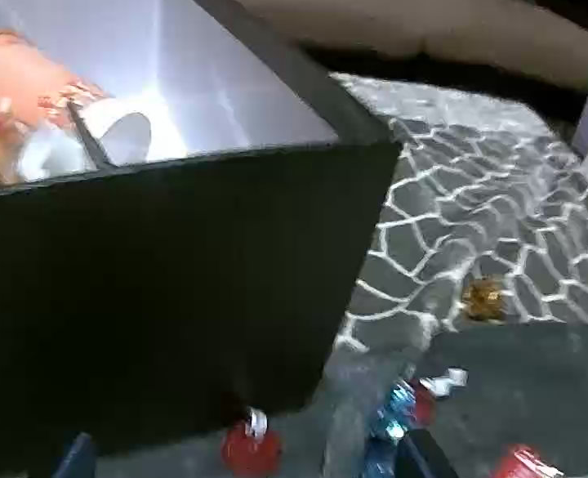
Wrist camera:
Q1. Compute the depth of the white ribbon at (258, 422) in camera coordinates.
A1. 0.162 meters

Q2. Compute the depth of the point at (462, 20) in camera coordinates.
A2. 0.959 meters

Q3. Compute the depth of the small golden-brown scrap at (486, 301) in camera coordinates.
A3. 0.248 meters

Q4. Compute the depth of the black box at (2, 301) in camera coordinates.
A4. 0.097 meters

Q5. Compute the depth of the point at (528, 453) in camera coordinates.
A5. 0.186 meters

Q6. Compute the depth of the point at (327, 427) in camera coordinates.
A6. 0.183 meters

